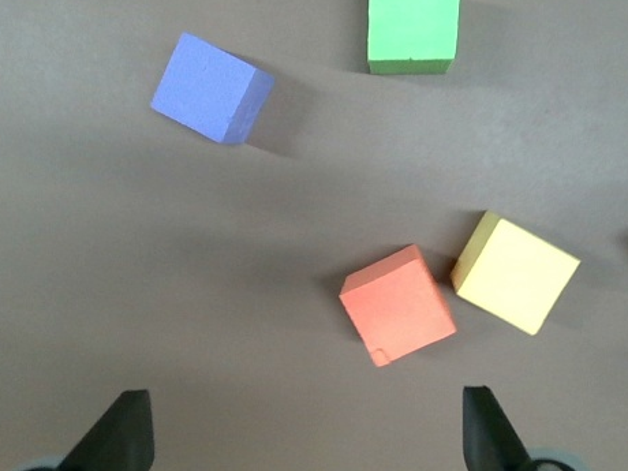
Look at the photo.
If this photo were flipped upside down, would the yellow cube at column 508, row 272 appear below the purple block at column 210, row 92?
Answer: no
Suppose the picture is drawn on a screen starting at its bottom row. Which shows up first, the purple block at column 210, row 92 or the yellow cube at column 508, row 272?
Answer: the yellow cube
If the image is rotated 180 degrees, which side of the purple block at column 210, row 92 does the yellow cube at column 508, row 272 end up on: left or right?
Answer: left
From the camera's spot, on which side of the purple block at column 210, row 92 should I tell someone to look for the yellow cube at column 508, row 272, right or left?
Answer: right
